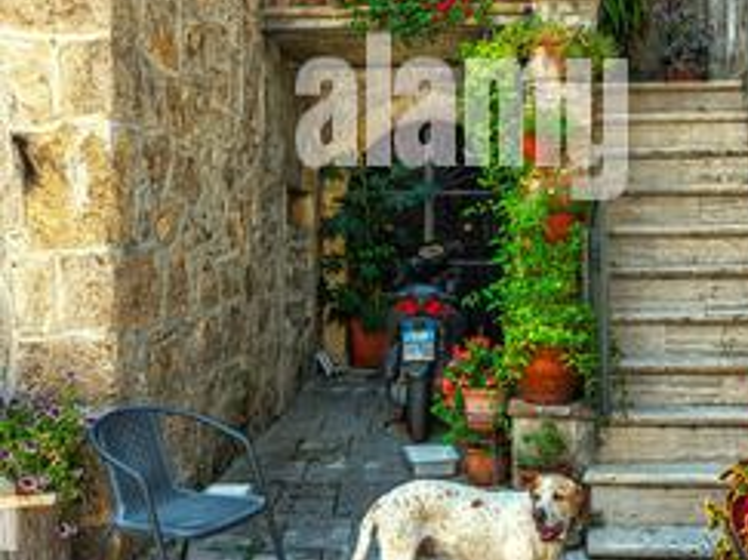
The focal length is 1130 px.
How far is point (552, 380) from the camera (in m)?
5.20
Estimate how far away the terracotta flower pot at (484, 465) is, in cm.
549.6
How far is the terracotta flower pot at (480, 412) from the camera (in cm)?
546.5
